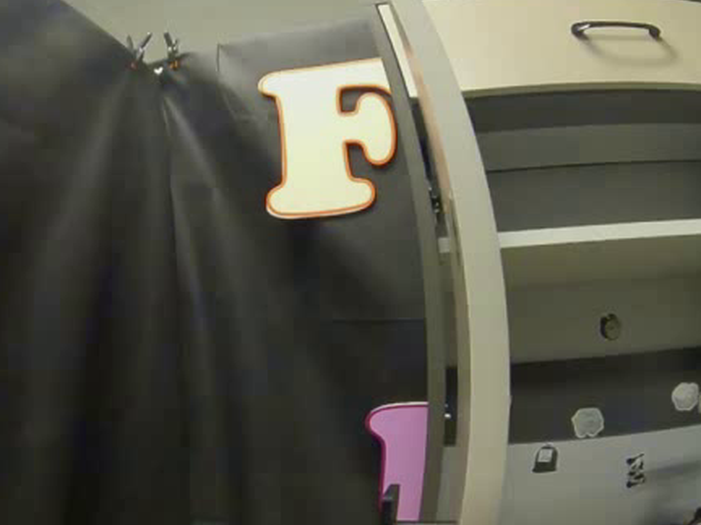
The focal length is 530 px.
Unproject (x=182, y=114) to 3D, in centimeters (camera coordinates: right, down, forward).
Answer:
(-30.0, -33.0, 92.4)

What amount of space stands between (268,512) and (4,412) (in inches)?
22.28

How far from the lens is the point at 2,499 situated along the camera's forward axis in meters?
0.38

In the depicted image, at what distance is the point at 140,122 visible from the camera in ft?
2.63

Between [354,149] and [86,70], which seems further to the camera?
[354,149]

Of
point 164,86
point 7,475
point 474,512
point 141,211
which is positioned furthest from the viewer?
point 164,86

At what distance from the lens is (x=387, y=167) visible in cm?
85.6

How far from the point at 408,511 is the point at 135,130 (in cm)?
83.9

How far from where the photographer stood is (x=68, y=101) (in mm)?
606

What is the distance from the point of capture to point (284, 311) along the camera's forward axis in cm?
86.9

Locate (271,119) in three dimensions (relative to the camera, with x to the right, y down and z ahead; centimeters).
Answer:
(-12.6, -29.4, 90.4)

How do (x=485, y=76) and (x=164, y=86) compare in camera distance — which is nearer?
(x=485, y=76)

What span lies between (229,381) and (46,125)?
1.803 feet

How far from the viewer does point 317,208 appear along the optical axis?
2.815 ft

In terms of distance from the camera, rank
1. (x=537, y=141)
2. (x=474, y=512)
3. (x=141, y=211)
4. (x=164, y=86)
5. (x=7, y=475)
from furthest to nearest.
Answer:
(x=164, y=86) > (x=141, y=211) > (x=537, y=141) > (x=7, y=475) > (x=474, y=512)

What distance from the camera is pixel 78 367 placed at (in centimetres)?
54.8

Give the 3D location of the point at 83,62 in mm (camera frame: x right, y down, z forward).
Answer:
(-366, -358, 654)

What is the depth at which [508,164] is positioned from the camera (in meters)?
0.73

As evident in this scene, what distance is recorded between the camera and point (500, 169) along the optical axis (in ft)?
2.48

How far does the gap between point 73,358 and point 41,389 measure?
0.07m

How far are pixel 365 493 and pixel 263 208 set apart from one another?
1.895 feet

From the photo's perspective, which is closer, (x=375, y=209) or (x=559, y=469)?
(x=559, y=469)

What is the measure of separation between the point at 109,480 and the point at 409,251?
1.924 ft
